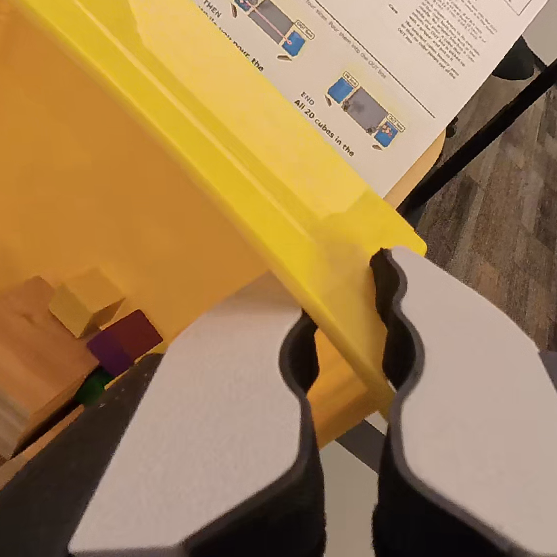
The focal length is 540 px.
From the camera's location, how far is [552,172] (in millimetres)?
3187

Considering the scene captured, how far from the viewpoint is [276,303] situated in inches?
4.18

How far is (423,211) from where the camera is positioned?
221.1cm

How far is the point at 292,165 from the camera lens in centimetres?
13.7

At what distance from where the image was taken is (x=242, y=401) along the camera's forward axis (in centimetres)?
8.4

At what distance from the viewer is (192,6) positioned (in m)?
0.173

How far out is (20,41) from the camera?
230mm
